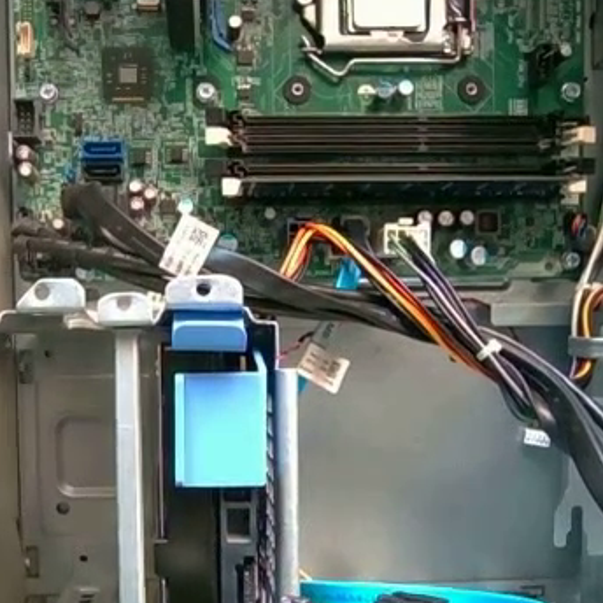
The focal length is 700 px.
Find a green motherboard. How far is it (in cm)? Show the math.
Location: (102, 72)
Endpoints: (18, 112), (584, 112)
Size in pixels = 584 - 18 = 566 px
Actual size ≈ 24.1 cm
Distance from the camera = focal length · actual size / size in pixels = 700 · 24.1 / 566 = 29.8 cm
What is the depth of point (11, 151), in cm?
28.4
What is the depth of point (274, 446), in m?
0.17
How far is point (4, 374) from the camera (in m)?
0.29
